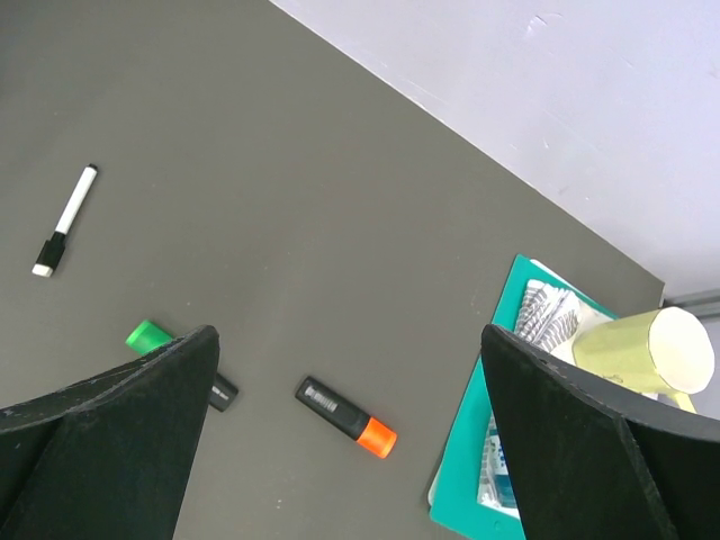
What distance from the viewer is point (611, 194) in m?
0.53

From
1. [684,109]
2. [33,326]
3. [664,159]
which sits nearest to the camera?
[33,326]

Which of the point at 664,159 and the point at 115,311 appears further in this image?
the point at 664,159

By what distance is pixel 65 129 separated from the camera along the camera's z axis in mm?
416

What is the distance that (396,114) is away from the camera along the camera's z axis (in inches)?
21.09

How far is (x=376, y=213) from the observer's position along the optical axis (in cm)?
49.6

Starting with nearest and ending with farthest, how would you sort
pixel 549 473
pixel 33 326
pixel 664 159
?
pixel 549 473
pixel 33 326
pixel 664 159

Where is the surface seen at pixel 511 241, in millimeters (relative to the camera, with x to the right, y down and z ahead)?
(187, -40, 544)

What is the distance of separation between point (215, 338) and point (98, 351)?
0.982 feet

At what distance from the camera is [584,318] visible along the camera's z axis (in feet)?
1.74

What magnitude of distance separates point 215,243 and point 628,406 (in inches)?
15.98

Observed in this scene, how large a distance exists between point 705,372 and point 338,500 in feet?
1.24

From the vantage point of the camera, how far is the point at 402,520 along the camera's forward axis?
1.398 feet

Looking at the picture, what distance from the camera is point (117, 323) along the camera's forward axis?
1.284 ft

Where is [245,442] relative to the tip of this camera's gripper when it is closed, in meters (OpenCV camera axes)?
(-0.100, 0.134, 0.252)

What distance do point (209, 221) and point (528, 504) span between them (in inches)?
15.58

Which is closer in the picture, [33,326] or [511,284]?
[33,326]

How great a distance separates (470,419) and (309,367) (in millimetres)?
183

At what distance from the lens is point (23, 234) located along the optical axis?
384 millimetres

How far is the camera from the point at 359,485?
0.42m

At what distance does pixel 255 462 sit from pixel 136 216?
0.26 metres

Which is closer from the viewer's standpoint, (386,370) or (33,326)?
(33,326)

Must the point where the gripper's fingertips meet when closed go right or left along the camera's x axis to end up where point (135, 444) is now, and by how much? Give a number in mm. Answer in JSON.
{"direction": "left", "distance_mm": 44}

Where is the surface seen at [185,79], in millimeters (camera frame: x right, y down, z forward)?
(-186, -206, 464)

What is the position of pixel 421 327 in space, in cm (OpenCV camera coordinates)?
(6.7, 5.9, 48.1)

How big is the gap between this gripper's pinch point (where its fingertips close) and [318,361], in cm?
29.9

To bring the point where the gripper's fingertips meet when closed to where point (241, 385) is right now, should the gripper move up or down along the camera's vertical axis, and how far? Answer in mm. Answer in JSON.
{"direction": "down", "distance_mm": 84}
